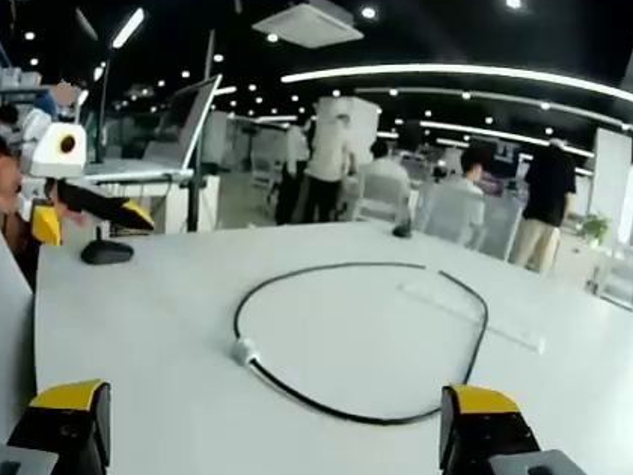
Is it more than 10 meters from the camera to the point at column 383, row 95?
Nope
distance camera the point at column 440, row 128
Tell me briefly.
It's about 5.18 meters away.
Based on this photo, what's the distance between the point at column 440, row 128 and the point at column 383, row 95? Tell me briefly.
I get 1.17 meters.
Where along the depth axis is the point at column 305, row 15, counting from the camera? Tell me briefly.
I'd estimate 2.45 meters.
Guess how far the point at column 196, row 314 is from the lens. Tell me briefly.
Somewhere near 0.37 meters.
